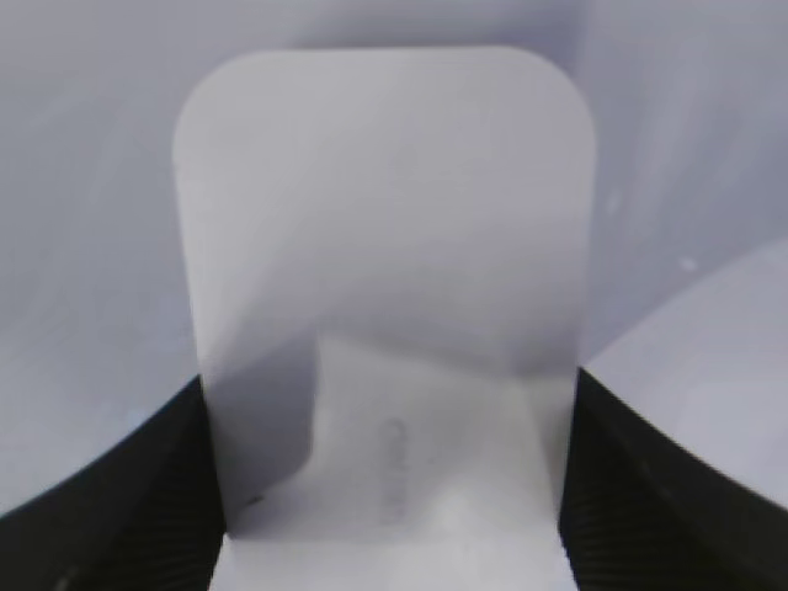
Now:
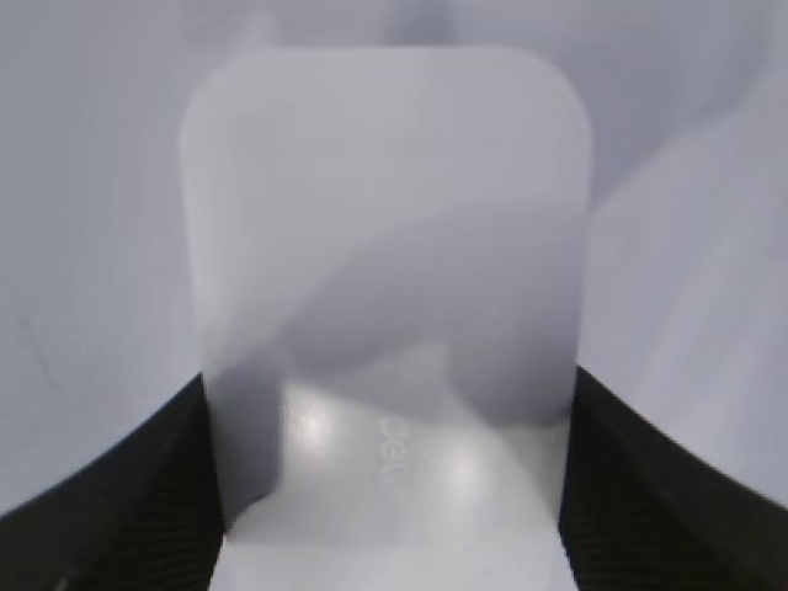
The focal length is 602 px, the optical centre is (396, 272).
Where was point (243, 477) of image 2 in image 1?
moved
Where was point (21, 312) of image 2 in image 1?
[155, 154]
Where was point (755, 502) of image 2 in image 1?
on the gripper
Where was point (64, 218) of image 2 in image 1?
[240, 18]
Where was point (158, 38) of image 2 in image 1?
out of view
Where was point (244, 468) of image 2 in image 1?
moved
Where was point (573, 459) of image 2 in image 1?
on the gripper
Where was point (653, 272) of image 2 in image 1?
out of view
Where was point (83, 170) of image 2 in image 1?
out of view
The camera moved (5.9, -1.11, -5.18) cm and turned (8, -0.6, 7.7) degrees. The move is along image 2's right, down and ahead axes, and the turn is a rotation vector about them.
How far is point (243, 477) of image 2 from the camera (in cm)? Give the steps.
In image 1: it moved, so can't triangulate
Depth by eye ~ 10.4 cm
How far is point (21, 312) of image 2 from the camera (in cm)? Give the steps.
In image 1: (155, 154)
Lens distortion: small
With the camera's turn undone = (155, 154) rotated by (-8, 0.6, -7.7) degrees = (158, 272)
Shift in x = 158 - 21 = 137 px
Pixels from centre = 158 - 396 = -238 px
Depth = (focal length * move right - pixels from centre * move ahead) / shift = (602 * 5.9 - (-238) * (-5.18)) / 137 = (3551.8 - 1232.84) / 137 = 2318.96 / 137 = 16.9 cm
